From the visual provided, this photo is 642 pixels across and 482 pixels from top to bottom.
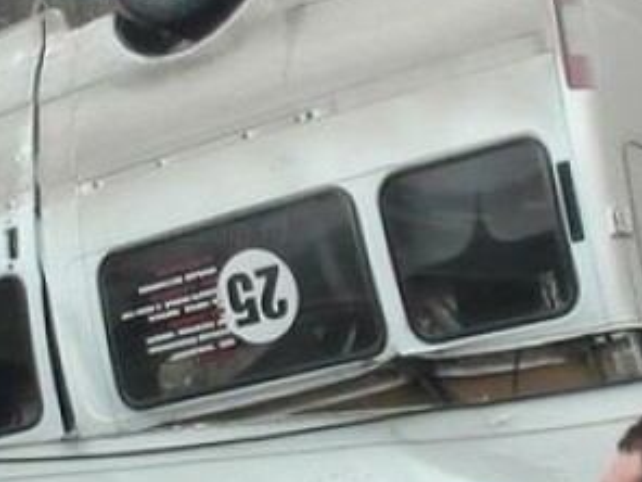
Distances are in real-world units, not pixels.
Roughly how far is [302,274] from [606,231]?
0.91 m

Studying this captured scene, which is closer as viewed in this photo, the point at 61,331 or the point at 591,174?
the point at 591,174

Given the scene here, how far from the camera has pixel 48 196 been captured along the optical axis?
4787 millimetres

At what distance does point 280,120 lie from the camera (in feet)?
14.3

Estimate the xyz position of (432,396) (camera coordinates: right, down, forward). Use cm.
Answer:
(32, 44, 422)

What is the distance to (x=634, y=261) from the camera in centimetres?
396

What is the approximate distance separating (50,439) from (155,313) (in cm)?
58

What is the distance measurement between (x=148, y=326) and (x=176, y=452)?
16.2 inches

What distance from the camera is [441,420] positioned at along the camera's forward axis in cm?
408

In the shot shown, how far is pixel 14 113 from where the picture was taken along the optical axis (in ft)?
16.4

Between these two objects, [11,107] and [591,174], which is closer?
[591,174]

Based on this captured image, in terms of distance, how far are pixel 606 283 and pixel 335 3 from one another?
45.9 inches

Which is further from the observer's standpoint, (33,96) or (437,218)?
(33,96)

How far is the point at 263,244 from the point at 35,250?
0.85 meters

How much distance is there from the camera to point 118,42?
15.8 feet

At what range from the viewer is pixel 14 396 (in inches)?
193

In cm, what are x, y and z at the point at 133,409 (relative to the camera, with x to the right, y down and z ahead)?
(-58, 52, 461)

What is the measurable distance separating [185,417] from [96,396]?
1.07ft

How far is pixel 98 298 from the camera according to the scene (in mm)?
4647

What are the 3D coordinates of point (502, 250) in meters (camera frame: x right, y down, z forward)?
(0.50, 0.03, 4.06)

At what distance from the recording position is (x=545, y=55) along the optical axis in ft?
13.1
